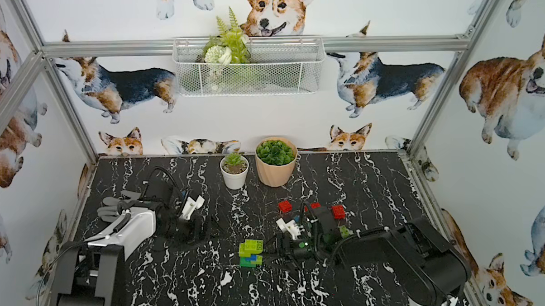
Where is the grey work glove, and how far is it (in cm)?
(108, 211), 107.9 cm
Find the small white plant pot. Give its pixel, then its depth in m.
(235, 168), 1.099 m
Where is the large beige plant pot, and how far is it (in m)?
(275, 157), 1.071 m
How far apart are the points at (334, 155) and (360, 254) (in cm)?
61.6
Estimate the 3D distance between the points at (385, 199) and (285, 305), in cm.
50.5
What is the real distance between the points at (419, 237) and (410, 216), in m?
0.52
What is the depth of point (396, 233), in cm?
57.3
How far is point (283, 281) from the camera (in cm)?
93.0
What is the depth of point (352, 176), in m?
1.18
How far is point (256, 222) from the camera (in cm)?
105.7
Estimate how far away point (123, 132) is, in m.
1.21
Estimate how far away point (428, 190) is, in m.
1.20
